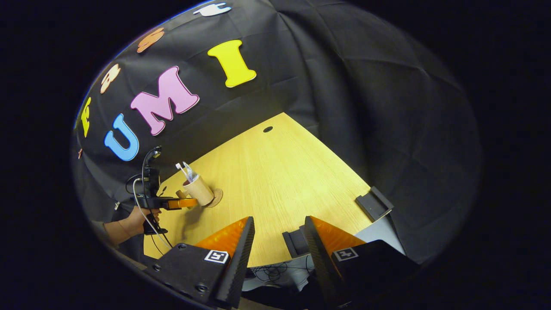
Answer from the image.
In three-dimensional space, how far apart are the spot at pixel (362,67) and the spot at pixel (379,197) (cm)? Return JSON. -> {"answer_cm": 45.3}
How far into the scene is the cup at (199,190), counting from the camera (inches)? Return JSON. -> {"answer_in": 14.9}
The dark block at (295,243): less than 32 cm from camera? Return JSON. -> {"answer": true}
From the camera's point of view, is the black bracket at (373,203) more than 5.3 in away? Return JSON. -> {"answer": true}
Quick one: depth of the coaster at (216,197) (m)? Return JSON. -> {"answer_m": 0.435}
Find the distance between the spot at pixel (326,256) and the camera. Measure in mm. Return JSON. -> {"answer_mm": 68}
